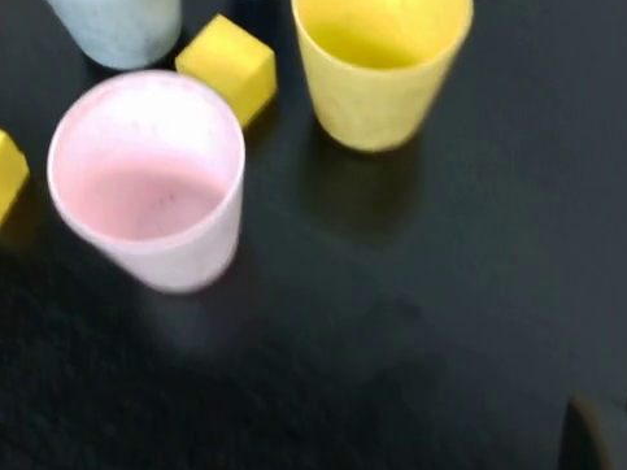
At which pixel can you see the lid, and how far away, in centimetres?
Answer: I can't find the lid in this picture.
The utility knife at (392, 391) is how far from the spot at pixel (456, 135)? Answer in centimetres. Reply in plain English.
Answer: No utility knife in view, so I can't say.
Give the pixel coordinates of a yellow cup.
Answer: (382, 29)
